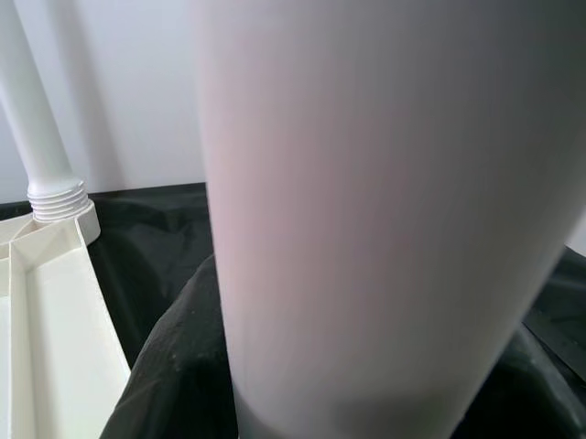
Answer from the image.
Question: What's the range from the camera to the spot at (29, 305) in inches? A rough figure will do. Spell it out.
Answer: fourteen inches

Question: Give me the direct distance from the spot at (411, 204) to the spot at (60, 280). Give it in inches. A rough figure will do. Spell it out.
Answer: seventeen inches

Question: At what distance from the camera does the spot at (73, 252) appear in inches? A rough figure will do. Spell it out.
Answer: seventeen inches

